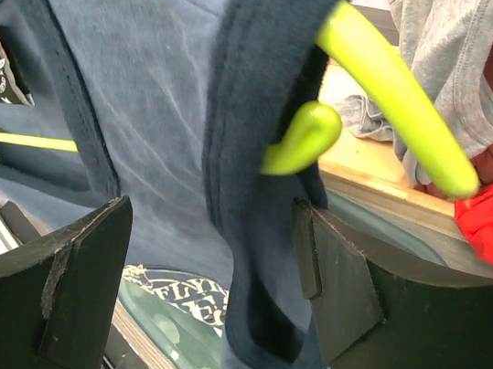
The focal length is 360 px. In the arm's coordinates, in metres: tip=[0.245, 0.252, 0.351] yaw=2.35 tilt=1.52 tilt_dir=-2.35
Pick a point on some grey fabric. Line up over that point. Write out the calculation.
Grey fabric: at (449, 0)
Going straight down, the gripper lands at: (313, 351)
Error right in the picture ≈ 0.150 m
Error up in the picture ≈ 0.154 m
Picture right, in the arm's axes = (cos(yaw), sin(yaw)) = (cos(2.35), sin(2.35)) = (-0.703, 0.711)
Picture up, in the arm's axes = (-sin(yaw), cos(yaw)) = (-0.711, -0.703)
Move = error right · picture right + error up · picture up = 0.150 · (-0.703, 0.711) + 0.154 · (-0.711, -0.703) = (-0.215, -0.002) m
Target = tip + move = (0.245, 0.252) + (-0.215, -0.002) = (0.030, 0.250) m
Length of the move = √((-0.215)² + (-0.002)²) = 0.215 m
Lined up already (within 0.02 m)? 0.215 ≥ 0.02, so no
